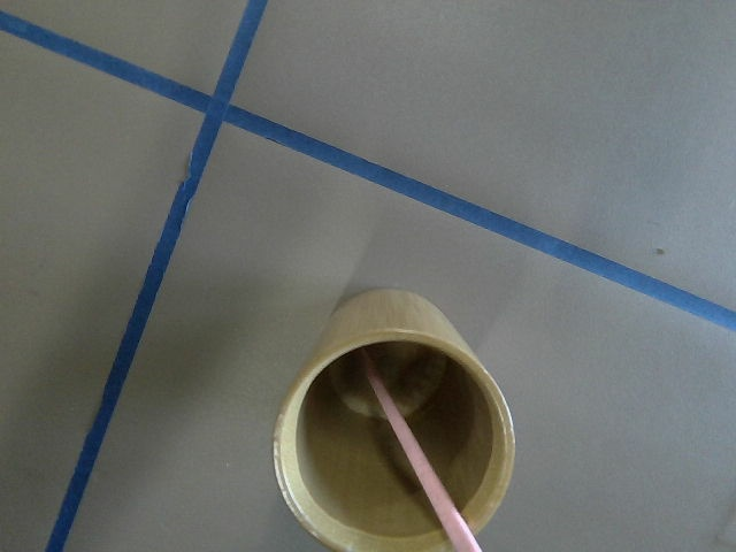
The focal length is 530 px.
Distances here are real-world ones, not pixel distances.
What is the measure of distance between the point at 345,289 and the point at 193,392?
10.9 cm

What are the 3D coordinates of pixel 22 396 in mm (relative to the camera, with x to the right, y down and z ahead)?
(-207, 73, 316)

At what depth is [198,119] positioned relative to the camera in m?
0.298

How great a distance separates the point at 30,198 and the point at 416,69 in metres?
0.231

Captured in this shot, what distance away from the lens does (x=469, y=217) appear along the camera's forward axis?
11.84 inches

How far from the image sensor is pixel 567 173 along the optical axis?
11.70 inches

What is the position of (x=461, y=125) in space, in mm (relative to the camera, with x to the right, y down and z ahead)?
(51, -83, 296)

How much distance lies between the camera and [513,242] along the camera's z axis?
0.989ft

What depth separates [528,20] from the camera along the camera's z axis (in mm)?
290

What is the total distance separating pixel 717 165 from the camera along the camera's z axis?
0.967ft

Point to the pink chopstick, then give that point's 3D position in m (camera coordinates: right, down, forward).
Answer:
[413,453], at (0.017, 0.069, 0.205)

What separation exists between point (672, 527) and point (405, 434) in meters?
0.211

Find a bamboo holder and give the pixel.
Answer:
(346, 316)

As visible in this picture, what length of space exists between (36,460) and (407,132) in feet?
0.965

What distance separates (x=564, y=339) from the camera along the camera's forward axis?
0.306m

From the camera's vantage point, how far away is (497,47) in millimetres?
292
